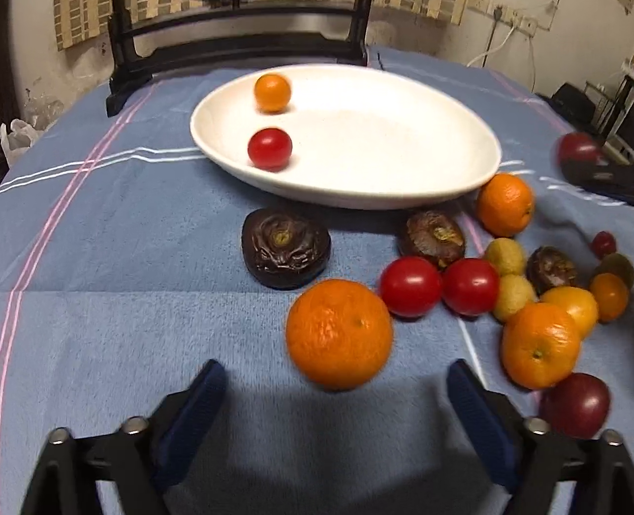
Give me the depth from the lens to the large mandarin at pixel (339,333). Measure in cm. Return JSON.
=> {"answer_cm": 10.4}
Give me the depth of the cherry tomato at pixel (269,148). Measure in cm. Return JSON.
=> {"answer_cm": 18.5}
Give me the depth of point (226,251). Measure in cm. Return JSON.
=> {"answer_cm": 16.4}
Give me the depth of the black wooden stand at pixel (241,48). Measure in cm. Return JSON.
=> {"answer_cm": 34.2}
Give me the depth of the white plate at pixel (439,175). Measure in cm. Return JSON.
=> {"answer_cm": 21.4}
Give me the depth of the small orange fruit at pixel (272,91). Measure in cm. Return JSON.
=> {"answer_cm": 24.0}
